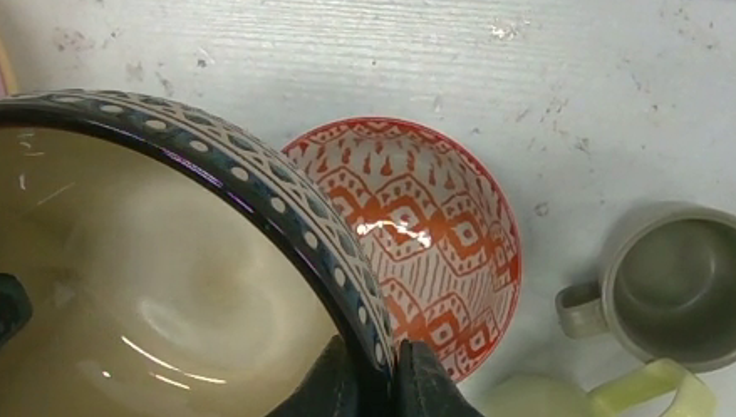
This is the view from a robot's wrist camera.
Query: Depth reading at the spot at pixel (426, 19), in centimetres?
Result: 33.1 cm.
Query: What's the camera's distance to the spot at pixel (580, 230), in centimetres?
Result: 33.2 cm.
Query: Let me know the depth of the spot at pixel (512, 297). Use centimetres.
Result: 28.4 cm.
